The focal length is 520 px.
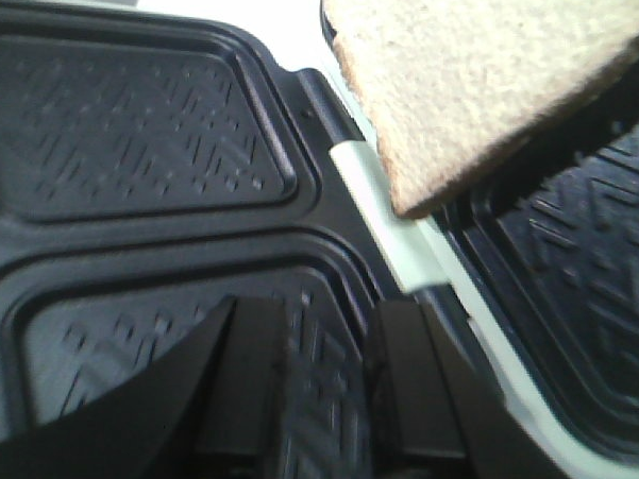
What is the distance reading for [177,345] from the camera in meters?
0.092

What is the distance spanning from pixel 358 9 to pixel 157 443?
219mm

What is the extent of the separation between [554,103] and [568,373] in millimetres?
91

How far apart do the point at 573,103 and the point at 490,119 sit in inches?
1.08

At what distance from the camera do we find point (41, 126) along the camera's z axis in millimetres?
191

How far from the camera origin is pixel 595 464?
0.172 meters

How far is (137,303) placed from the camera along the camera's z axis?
0.565 feet

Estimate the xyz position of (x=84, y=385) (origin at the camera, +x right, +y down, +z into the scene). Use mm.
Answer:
(-67, 42, 153)

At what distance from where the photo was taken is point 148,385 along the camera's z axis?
0.079m

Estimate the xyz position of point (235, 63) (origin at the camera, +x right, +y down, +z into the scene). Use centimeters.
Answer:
(-4.2, -8.8, 25.9)

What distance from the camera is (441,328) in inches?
4.16

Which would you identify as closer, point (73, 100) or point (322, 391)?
point (322, 391)

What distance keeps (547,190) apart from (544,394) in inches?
2.82

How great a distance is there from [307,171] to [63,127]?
98 mm

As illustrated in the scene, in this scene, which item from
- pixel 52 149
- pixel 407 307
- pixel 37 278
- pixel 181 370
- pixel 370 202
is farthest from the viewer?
pixel 370 202

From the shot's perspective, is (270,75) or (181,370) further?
(270,75)

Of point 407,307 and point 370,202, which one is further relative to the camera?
point 370,202

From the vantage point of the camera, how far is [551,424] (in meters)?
0.182

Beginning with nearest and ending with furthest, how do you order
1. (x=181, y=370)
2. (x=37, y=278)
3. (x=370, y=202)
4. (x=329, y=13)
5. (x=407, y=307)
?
(x=181, y=370) < (x=407, y=307) < (x=37, y=278) < (x=370, y=202) < (x=329, y=13)

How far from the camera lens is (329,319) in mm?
195

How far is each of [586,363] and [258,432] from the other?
0.139 m

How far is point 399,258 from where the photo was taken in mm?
210

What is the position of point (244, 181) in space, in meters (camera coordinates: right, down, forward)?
(-0.031, -0.024, 0.217)
